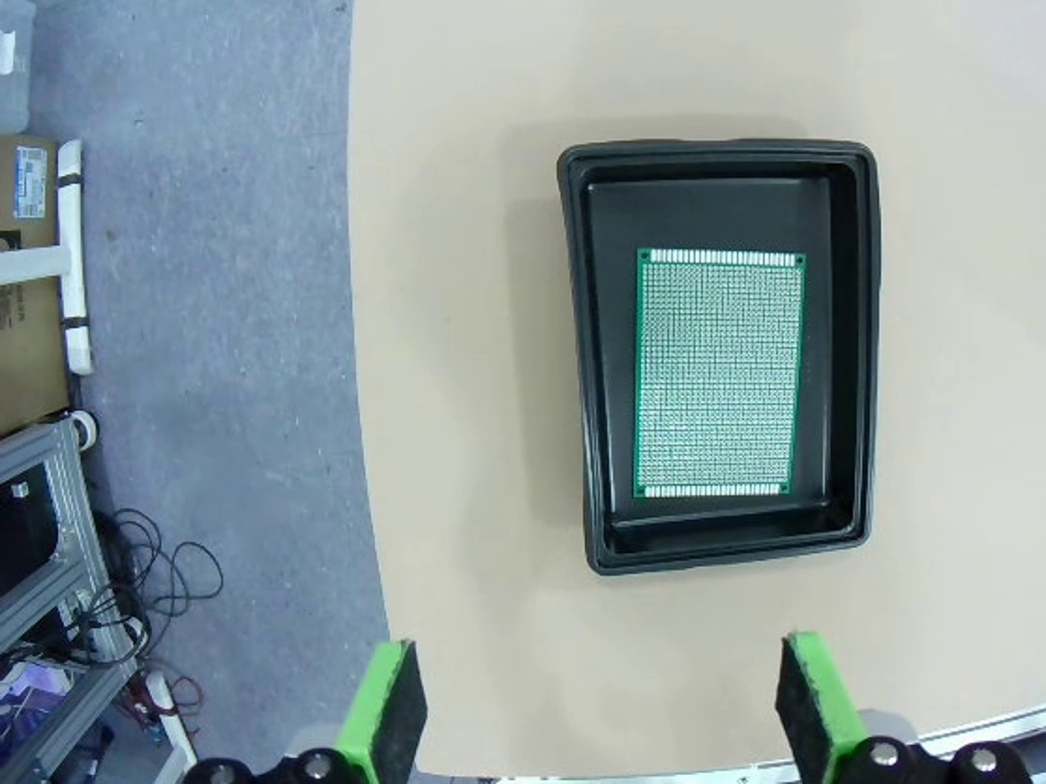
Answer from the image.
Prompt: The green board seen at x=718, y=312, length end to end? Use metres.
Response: 0.118

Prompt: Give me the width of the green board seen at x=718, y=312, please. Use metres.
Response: 0.080

